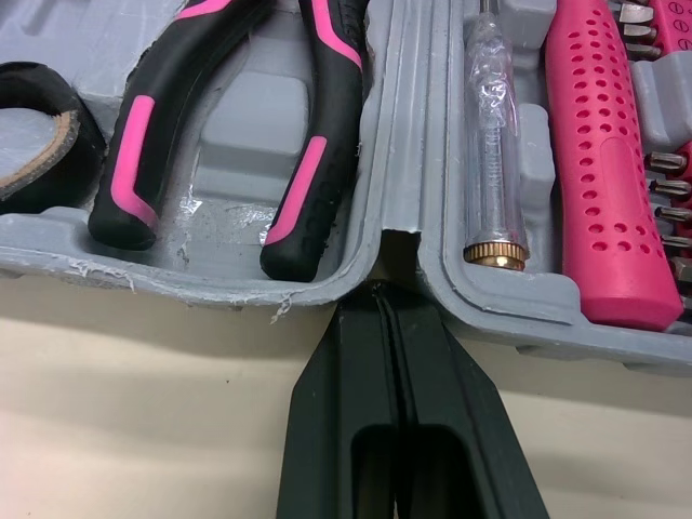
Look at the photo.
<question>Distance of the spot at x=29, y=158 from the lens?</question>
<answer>92mm</answer>
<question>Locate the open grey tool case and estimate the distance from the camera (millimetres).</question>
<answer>x=403, y=119, 95mm</answer>
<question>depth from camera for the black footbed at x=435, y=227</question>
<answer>Can't see any black footbed</answer>
